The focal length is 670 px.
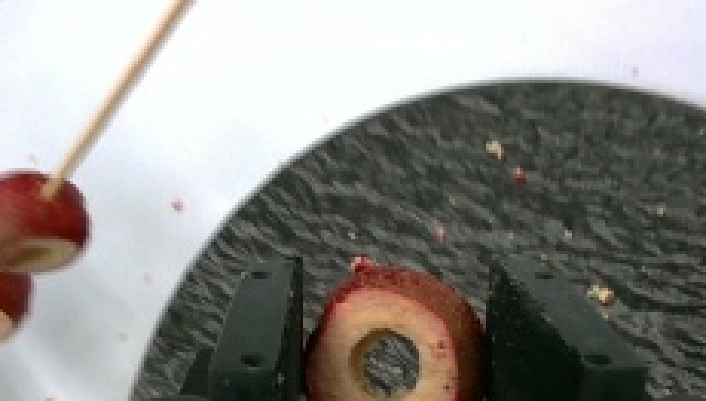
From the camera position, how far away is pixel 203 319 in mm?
211

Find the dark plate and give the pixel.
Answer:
(667, 249)

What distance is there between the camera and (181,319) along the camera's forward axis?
0.697 feet

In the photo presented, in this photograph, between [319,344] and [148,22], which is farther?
[148,22]

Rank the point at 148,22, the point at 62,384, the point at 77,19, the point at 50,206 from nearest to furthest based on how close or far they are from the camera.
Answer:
the point at 50,206 < the point at 62,384 < the point at 148,22 < the point at 77,19

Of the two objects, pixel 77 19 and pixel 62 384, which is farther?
pixel 77 19

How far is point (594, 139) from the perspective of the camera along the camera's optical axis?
18.3 cm

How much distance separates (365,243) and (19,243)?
97 mm

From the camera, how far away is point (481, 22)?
245 mm

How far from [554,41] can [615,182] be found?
6.9 cm

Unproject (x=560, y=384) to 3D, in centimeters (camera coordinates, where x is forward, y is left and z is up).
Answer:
(7.2, -2.3, -2.0)

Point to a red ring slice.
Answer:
(395, 384)

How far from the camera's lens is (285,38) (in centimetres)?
28.7

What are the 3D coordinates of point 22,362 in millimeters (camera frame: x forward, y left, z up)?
(267, 137, -67)

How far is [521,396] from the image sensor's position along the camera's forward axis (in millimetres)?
83

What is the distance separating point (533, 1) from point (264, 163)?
0.370 feet

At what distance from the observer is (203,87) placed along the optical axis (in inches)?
11.66

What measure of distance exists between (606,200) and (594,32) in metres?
0.07

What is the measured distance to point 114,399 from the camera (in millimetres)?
237
